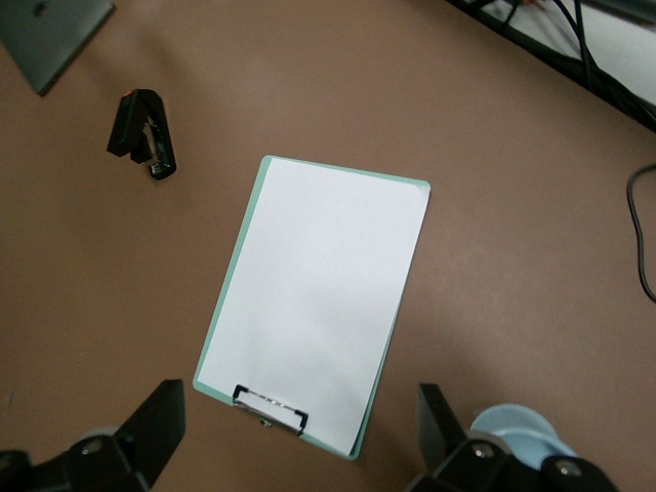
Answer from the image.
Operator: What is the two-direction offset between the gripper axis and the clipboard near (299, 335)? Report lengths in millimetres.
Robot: Left 22 millimetres, down 74 millimetres.
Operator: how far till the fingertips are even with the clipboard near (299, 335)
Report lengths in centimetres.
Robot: 28.4 centimetres.
